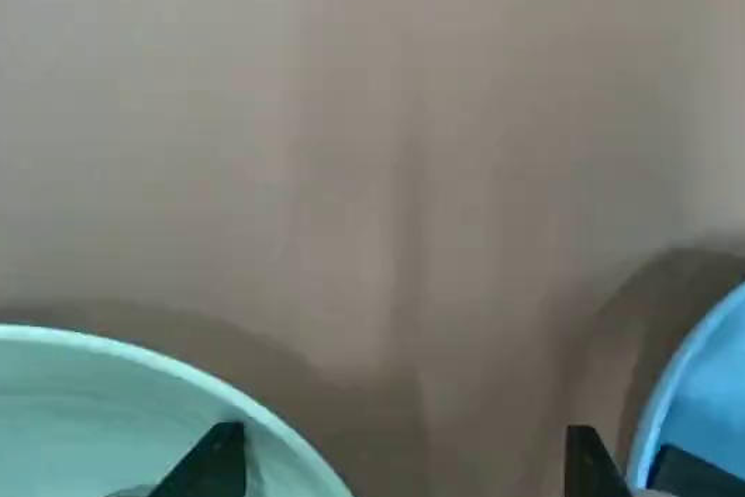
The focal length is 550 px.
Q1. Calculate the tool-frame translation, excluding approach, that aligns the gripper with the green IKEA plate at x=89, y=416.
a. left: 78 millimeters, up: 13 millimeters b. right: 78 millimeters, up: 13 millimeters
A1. a.

